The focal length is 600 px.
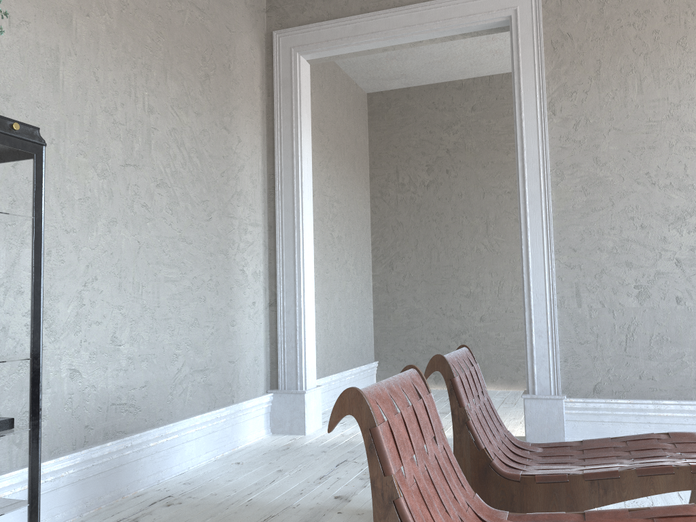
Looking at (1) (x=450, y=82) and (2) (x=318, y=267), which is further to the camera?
(1) (x=450, y=82)

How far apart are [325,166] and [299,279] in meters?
1.59

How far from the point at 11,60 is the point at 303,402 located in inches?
107

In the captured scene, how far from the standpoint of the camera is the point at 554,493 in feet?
6.42

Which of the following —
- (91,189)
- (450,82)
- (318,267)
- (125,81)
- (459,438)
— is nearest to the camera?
(459,438)

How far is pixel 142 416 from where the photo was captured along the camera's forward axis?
309cm

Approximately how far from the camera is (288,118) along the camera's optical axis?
14.6ft

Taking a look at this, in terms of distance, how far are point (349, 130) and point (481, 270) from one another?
1999mm

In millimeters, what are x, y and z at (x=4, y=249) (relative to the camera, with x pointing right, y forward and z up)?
(-1044, 1701, 32)

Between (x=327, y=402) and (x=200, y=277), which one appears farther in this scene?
(x=327, y=402)

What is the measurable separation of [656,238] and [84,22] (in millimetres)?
3323

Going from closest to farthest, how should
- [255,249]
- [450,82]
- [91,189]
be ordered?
1. [91,189]
2. [255,249]
3. [450,82]

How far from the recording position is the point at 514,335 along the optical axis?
20.1ft

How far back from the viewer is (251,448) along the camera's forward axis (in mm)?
3874

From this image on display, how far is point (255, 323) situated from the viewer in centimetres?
422

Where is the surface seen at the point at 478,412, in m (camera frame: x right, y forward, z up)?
(0.38, 2.21, -0.56)

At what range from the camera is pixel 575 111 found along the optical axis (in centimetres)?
382

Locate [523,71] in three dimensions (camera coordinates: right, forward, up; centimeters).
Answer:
(97, 391, 124)

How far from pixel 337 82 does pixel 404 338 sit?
108 inches

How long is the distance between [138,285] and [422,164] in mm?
4039

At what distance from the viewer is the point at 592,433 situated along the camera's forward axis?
365 cm

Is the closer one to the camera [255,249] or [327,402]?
[255,249]

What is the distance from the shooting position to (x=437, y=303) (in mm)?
6414
